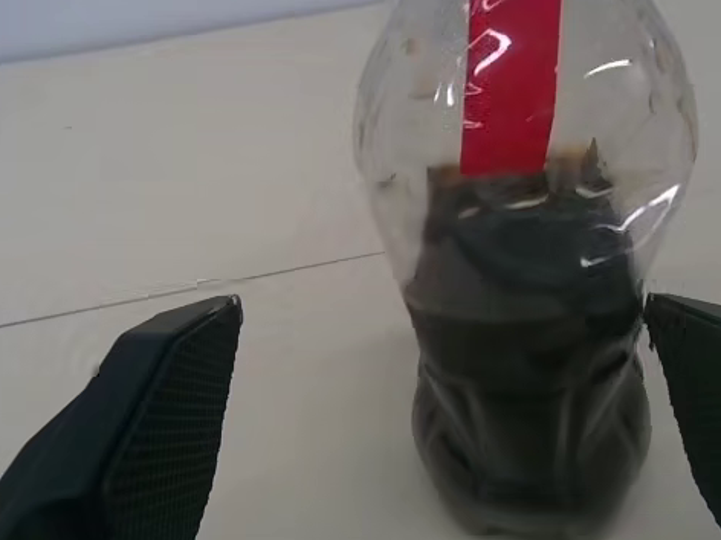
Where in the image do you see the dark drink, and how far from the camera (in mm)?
[529, 391], 105 mm

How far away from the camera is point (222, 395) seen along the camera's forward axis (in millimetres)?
95

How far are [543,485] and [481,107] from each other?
0.261ft

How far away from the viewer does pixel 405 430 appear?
160mm

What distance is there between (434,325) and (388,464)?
0.205 feet

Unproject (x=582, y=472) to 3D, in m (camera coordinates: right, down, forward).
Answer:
(0.045, 0.041, 0.121)

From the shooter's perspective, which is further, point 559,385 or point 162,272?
point 162,272

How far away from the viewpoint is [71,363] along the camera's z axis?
217 millimetres

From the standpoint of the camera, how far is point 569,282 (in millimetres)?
90

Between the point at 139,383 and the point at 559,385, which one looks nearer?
the point at 139,383

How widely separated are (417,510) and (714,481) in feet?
0.27

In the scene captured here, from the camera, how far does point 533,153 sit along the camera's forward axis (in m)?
0.09

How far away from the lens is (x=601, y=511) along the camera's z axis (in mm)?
129

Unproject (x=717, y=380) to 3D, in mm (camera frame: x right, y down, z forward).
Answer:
(48, 15, 79)

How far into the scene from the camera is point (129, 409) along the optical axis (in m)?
0.07

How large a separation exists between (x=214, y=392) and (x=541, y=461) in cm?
6.6

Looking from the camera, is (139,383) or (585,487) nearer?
(139,383)

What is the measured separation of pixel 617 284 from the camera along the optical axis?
3.62 inches
